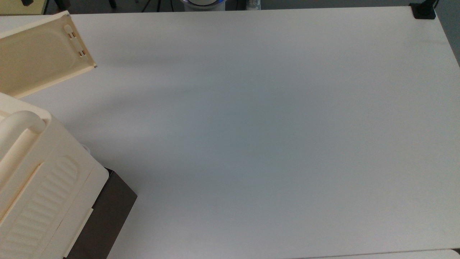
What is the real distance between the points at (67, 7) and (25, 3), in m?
0.078
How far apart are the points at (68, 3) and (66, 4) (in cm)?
0.6
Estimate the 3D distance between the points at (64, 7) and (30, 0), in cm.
7.8
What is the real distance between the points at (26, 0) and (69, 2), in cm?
8.5
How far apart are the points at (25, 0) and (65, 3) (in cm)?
8.3
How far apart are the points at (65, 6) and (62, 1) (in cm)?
0.9
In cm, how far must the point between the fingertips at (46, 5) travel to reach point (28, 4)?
3.5
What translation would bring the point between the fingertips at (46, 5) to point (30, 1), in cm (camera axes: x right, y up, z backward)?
-3.4, 0.9, -0.4
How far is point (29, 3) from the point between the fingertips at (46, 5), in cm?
3.6
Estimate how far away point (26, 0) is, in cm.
59.8
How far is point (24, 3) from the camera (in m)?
0.596
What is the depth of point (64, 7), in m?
0.588
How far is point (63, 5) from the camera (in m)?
0.586
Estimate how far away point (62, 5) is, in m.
0.585
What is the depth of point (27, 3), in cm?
60.1
